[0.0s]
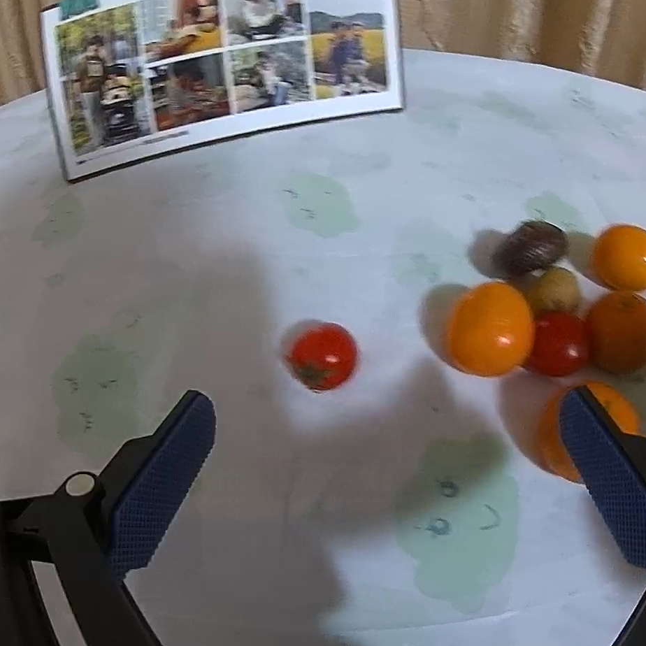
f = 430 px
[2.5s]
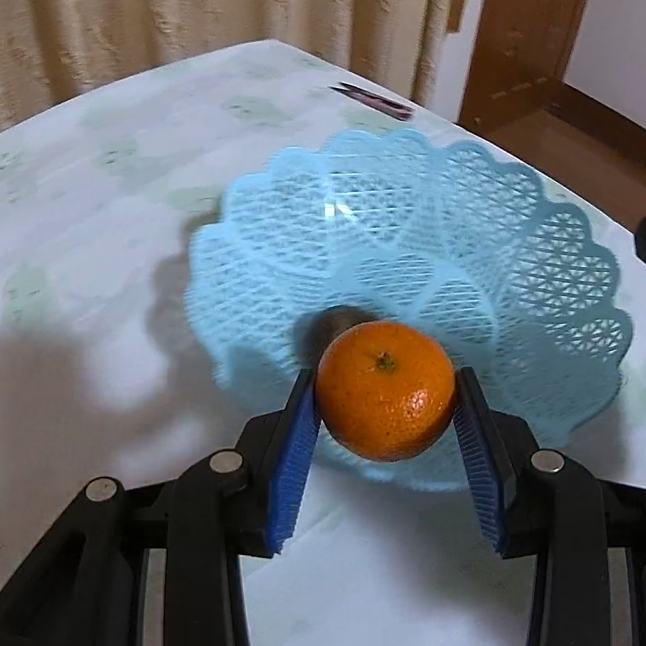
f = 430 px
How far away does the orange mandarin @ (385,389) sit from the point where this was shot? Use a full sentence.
From where the picture was taken, the orange mandarin @ (385,389) is about 101 millimetres away.
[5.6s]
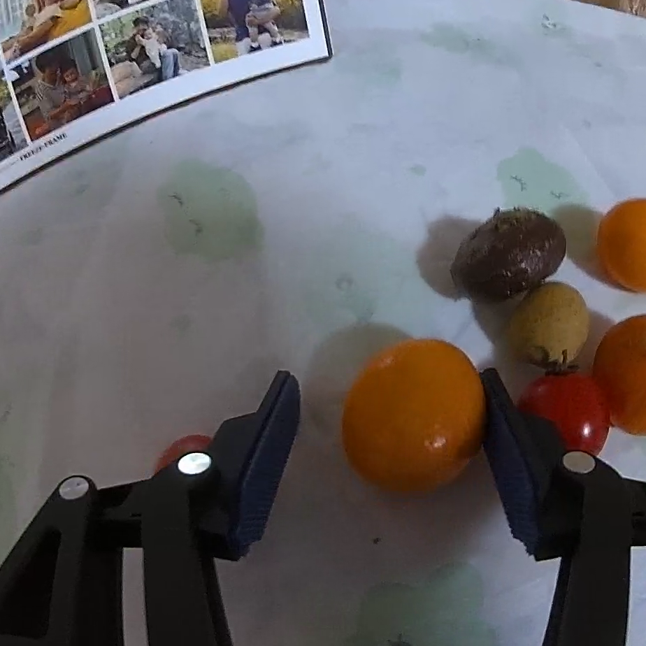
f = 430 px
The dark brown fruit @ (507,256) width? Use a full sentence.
The span of the dark brown fruit @ (507,256) from edge to edge is 27 millimetres.
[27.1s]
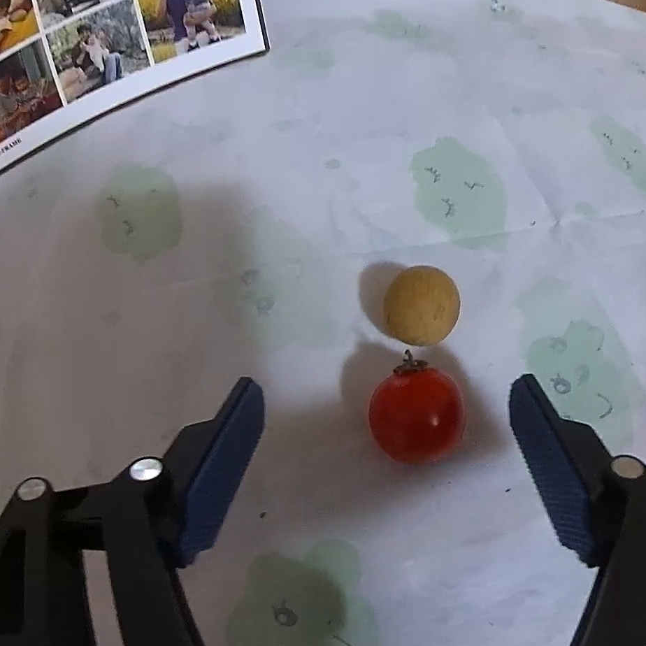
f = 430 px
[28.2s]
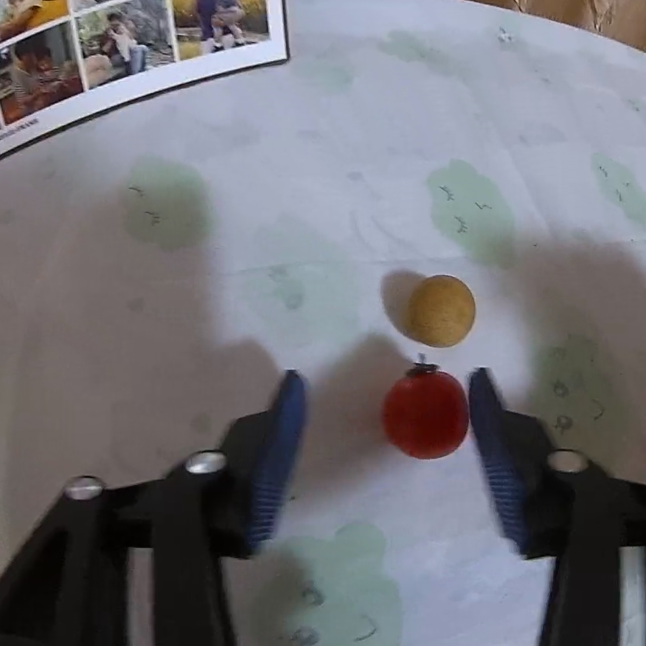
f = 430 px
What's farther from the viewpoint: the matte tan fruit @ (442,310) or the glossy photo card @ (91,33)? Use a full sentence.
For the matte tan fruit @ (442,310) versus the glossy photo card @ (91,33), the deeper object is the glossy photo card.
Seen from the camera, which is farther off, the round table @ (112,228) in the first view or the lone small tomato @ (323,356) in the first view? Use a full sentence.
Between the lone small tomato @ (323,356) in the first view and the round table @ (112,228) in the first view, the one that lies farther from the camera is the round table.
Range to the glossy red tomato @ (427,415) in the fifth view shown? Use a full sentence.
As far as I can tell, the glossy red tomato @ (427,415) in the fifth view shown is 126 millimetres from the camera.
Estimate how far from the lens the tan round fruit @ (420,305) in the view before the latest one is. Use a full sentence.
As far as I can tell, the tan round fruit @ (420,305) in the view before the latest one is 135 millimetres from the camera.
